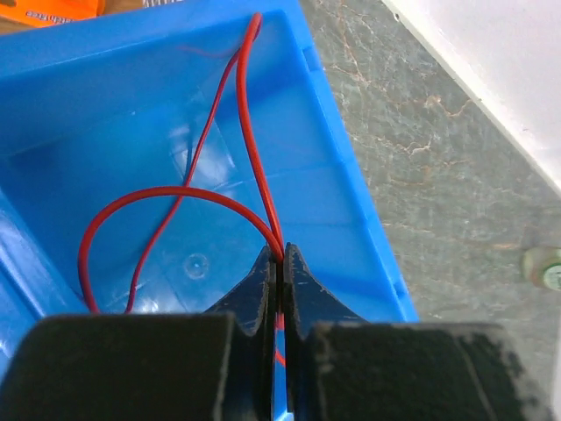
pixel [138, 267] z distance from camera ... 22 cm
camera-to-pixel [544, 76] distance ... 43 cm
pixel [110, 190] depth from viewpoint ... 21 cm
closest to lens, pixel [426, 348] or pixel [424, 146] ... Pixel [426, 348]
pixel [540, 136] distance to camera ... 54 cm
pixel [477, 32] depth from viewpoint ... 40 cm
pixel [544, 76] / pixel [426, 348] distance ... 54 cm
